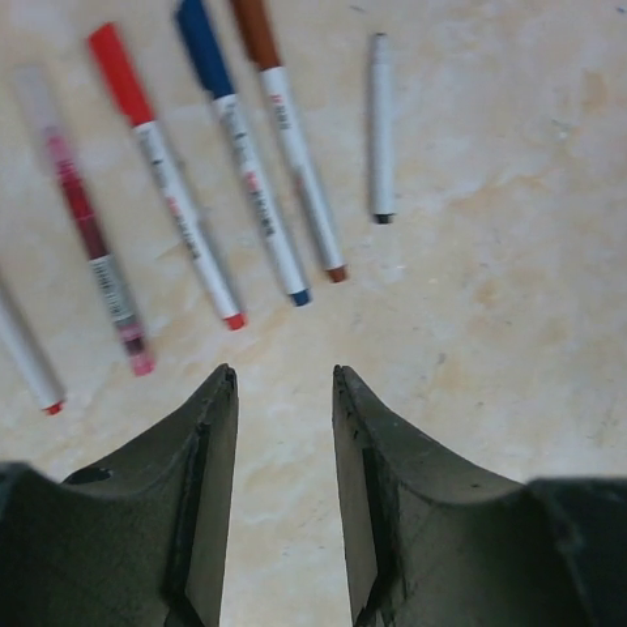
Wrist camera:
Scanning the photo bottom row first and moving up, which gets encountered earlier, the red cap @ 107,46 or the small cap @ 301,299? the small cap
A tight bounding box around the small cap @ 301,299 must grow to also include the red cap @ 107,46. Which side edge has to be pushed outward, the right or left one? left
Which way, left or right in the image, would the small cap @ 301,299 be shoved if the red cap @ 107,46 were pushed straight into it? right
